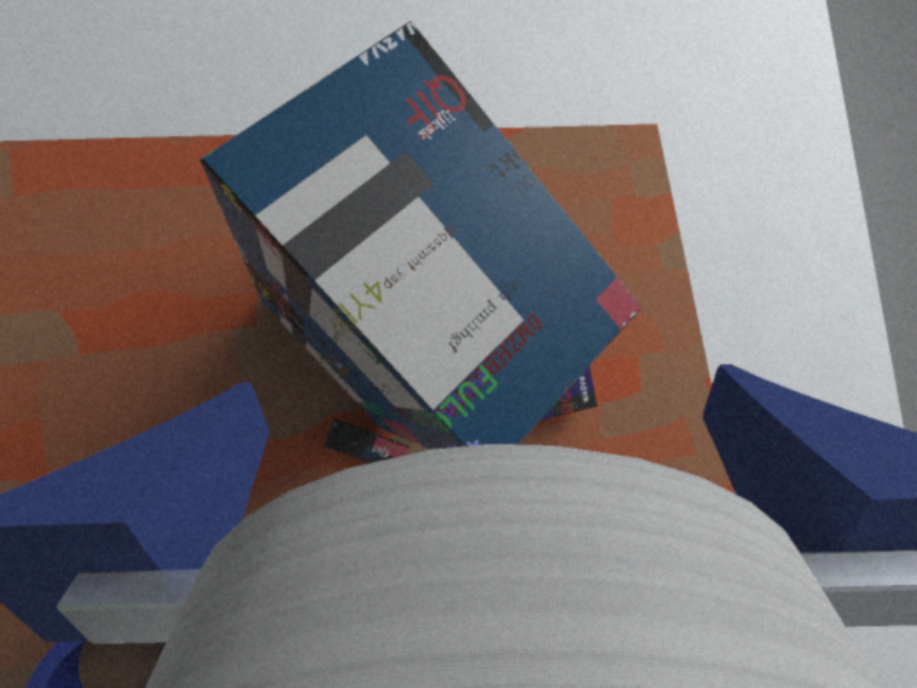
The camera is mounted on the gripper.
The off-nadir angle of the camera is 19 deg.
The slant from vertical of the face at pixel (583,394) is 90 deg.
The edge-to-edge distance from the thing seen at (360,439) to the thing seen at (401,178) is 0.2 in.
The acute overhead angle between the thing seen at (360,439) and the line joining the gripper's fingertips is 23 deg.
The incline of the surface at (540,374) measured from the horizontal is 0 deg.
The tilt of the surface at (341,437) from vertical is 90 deg.
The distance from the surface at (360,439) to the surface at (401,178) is 9.2 in.
